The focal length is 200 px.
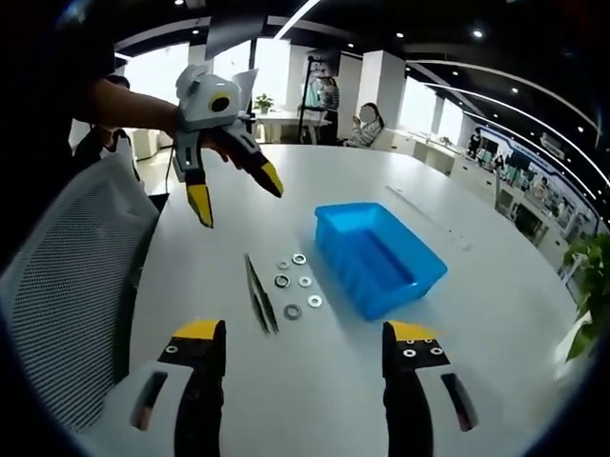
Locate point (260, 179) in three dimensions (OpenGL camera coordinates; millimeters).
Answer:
(-60, 70, -254)

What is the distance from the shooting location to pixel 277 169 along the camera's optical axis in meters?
0.54

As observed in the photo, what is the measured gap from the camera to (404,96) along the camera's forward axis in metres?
3.52

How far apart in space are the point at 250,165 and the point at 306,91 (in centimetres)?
187.9

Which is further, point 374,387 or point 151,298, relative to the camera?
point 151,298

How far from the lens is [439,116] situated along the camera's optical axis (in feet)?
12.98

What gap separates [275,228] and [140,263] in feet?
0.79

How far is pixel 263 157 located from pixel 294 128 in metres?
2.73

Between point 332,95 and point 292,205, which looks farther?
point 332,95

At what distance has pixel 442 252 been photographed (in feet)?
1.05

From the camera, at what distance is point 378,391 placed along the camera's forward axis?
5.32 inches

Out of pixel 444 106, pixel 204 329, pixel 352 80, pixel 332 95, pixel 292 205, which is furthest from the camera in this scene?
pixel 444 106

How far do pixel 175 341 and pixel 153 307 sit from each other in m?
0.12

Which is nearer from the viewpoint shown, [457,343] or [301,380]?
[301,380]

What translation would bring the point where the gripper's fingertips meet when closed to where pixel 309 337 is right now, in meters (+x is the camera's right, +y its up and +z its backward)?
(-0.001, -0.042, -0.056)

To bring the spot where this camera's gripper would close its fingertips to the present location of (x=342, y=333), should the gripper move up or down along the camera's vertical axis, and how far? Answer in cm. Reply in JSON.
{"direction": "down", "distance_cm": 4.3}

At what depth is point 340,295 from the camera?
0.751 feet

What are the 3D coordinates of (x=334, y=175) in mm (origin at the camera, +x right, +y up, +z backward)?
(79, 163, -554)

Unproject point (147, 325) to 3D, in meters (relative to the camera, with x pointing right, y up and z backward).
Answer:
(-0.174, -0.101, -0.152)

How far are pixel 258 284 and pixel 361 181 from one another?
0.44m

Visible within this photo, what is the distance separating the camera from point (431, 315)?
20.8cm

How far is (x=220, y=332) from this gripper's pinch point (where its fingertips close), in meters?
0.07

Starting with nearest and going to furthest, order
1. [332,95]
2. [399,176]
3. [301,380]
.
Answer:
[301,380], [399,176], [332,95]

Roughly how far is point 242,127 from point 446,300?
0.38 metres

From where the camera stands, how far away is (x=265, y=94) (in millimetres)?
2575

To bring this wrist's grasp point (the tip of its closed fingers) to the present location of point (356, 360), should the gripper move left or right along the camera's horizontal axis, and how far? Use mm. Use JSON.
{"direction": "right", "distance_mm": 45}

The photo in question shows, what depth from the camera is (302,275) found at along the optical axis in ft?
0.82
